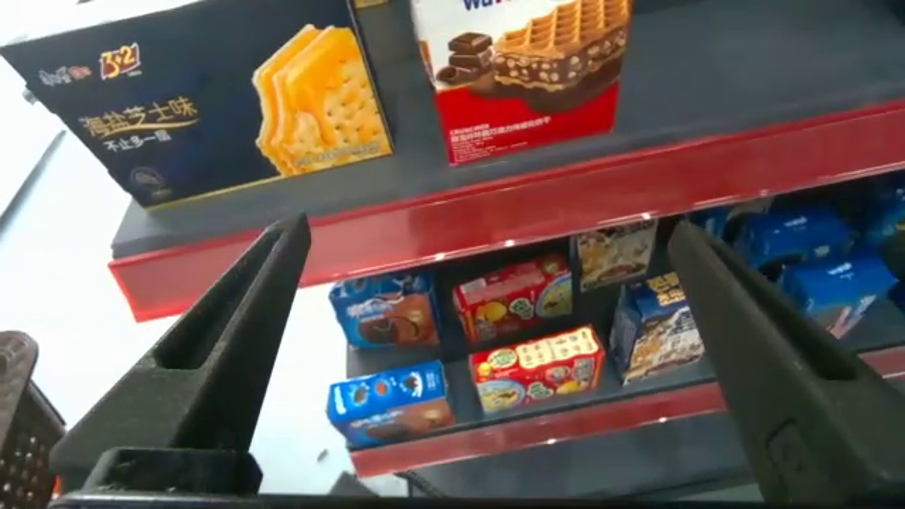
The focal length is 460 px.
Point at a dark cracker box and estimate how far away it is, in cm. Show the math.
Location: (212, 98)
Edges: (68, 126), (365, 61)
Size in pixels = √((365 - 68)² + (126 - 61)²) = 304 px
Real size ≈ 14.9 cm
Depth = focal length · real size / size in pixels = 460 · 14.9 / 304 = 22.5 cm
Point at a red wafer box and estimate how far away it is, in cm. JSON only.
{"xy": [523, 71], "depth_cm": 22.0}
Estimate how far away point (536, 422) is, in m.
0.536
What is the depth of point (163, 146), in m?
0.241
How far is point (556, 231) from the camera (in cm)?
26.2
